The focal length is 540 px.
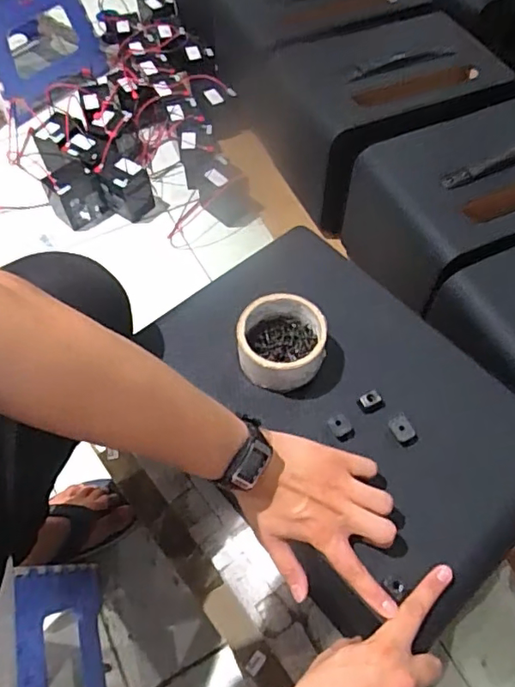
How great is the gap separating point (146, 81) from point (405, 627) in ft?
4.049

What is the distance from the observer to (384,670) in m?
0.405

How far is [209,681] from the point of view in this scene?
0.733 metres

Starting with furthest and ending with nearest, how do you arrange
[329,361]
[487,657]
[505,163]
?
1. [505,163]
2. [487,657]
3. [329,361]

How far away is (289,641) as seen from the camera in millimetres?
663

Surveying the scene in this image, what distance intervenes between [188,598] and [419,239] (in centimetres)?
66.8

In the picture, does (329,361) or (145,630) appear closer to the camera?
(329,361)

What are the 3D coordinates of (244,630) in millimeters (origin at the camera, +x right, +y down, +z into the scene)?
(-16, 361, 682)

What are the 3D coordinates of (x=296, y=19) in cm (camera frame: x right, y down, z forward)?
(8.6, -70.9, 117.4)

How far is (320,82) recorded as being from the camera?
1.147 meters

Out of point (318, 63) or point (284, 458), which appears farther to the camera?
point (318, 63)

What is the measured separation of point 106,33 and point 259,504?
1.461 metres

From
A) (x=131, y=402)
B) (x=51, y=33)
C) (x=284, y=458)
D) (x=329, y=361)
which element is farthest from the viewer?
(x=51, y=33)

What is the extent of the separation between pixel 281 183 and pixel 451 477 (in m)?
0.884

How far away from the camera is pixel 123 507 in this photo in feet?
2.679

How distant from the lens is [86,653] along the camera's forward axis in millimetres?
755

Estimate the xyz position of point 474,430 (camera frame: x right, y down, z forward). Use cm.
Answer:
(20.9, 8.4, 51.2)

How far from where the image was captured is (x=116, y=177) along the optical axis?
1097mm

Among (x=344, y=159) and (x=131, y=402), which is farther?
(x=344, y=159)

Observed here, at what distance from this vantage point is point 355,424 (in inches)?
20.81

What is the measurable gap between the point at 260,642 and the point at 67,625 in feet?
0.938

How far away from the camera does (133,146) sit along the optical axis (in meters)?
1.254

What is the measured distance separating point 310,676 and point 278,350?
0.287m
